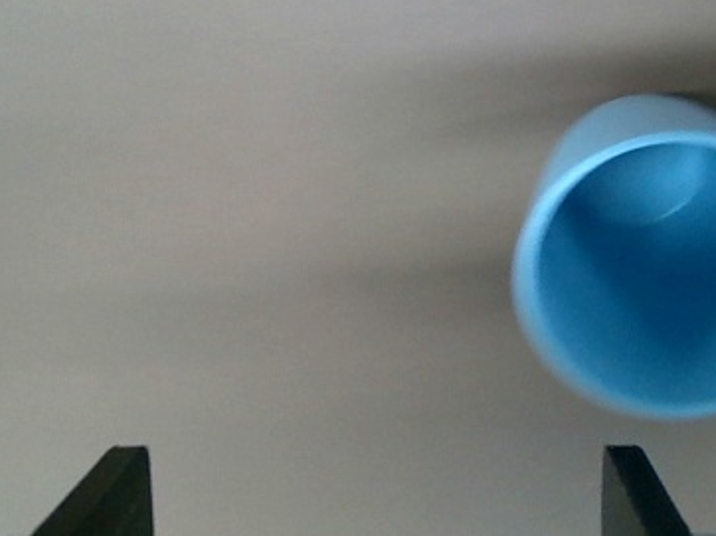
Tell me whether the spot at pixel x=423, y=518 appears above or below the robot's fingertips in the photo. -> below
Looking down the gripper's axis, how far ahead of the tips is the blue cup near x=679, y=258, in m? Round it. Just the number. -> 0.11
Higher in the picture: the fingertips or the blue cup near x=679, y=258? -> the blue cup near x=679, y=258
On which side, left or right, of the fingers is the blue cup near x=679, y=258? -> right
